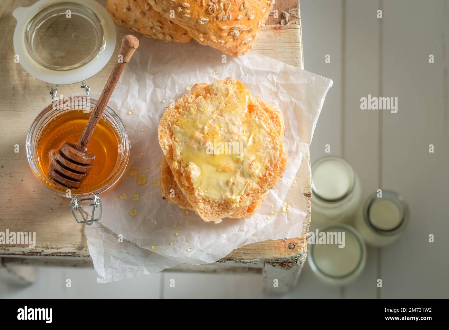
<question>Tell me the width of the crumpled baking paper at (164, 217) in the real world. In cm, please. A rough figure will do. Number only.</question>
<answer>23</answer>
<question>What width must the gripper clear to close on the glass honey jar at (99, 144), in cm? A rough figure will do. Number only.</question>
<answer>8</answer>
<question>How far should the jaws open to grab the buttered bread roll at (222, 149), in cm? A rough figure will do. Number only.</question>
<answer>11</answer>
<question>Tell me how far it is between the glass honey jar at (99, 144) and the wooden honey dipper at (78, 154). In cm, please. A rough figure will do. Number only.</question>
<answer>4</answer>
